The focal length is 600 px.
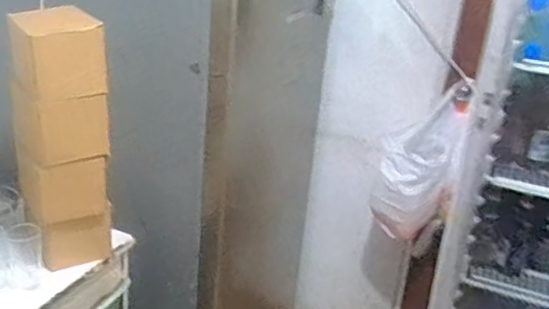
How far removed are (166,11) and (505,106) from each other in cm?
82.7

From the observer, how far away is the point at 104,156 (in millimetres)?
1180

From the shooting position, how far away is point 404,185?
1.91 meters

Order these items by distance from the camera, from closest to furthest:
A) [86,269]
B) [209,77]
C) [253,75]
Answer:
[86,269] → [209,77] → [253,75]

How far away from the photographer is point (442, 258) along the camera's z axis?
60.30 inches

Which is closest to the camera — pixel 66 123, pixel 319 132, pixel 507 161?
pixel 66 123

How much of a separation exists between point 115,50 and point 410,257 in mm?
1452

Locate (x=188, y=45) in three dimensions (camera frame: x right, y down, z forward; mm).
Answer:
(-200, -255, 1380)

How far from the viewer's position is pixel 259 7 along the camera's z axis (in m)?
1.59

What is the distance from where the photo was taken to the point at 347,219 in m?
2.43

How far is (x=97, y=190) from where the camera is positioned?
119.5 centimetres

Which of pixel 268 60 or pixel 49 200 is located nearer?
pixel 49 200

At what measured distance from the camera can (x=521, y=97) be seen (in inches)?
56.69

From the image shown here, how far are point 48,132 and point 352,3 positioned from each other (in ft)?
4.36

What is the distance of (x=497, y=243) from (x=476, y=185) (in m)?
0.23

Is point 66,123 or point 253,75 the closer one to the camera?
point 66,123

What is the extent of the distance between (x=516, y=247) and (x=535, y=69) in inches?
19.54

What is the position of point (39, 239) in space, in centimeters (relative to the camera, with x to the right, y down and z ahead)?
(-47.1, 17.2, 115.8)

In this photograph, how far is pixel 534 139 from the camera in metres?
1.53

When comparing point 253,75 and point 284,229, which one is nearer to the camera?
point 253,75

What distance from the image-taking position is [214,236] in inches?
62.02

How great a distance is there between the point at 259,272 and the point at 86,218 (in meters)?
1.22

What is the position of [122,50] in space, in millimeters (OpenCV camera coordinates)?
(-380, -261, 1466)
